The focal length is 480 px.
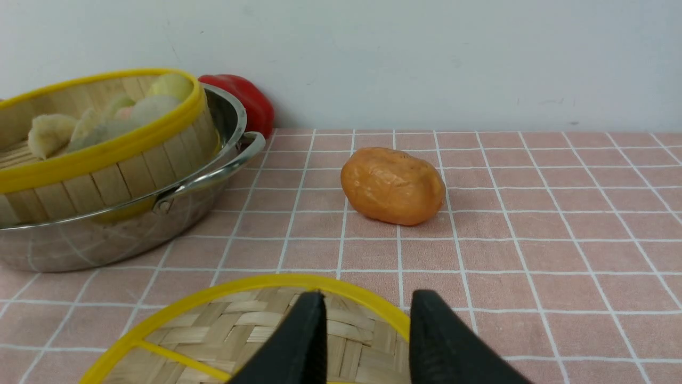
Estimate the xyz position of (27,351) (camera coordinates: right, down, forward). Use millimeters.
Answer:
(-220, 102, 329)

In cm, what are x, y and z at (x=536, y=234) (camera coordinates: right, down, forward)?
(15.4, 2.8, 40.4)

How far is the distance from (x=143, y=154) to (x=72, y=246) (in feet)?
0.28

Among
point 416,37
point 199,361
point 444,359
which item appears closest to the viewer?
point 444,359

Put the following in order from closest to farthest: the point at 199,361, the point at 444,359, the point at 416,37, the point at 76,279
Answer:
1. the point at 444,359
2. the point at 199,361
3. the point at 76,279
4. the point at 416,37

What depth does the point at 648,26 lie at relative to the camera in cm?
49.8

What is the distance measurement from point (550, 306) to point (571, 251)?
6.8cm

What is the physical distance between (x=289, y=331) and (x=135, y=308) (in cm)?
31.0

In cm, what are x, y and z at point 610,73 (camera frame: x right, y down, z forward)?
(28.3, -13.9, 53.1)

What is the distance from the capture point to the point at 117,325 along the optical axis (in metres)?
0.35

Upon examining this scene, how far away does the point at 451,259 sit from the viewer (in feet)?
1.26

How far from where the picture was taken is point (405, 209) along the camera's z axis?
1.307 ft

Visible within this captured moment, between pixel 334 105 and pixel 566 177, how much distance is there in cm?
27.2

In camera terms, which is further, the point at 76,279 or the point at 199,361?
the point at 76,279

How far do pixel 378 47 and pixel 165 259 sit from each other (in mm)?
317

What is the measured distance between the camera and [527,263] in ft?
1.23

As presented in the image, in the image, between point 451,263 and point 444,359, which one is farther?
point 451,263

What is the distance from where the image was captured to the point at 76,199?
1.150 feet

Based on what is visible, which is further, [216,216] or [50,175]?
[216,216]

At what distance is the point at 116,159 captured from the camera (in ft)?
1.16

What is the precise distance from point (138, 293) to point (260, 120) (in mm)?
253

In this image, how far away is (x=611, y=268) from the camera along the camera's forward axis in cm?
36.4

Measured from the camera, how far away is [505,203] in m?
0.45
